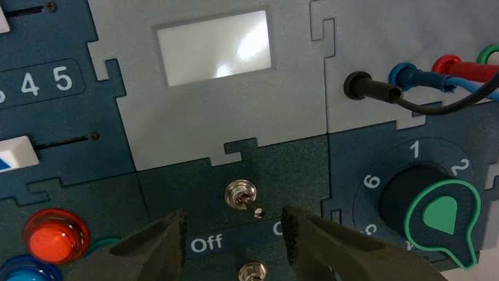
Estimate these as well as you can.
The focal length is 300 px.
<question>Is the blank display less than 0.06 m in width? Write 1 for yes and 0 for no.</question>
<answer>1</answer>
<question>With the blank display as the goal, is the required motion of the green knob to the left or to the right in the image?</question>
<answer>left</answer>
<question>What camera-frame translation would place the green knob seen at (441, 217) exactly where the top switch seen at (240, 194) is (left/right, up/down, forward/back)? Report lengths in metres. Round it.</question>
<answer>left: 0.11 m, up: 0.01 m and forward: 0.00 m</answer>
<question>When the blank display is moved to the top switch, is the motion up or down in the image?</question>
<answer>down</answer>
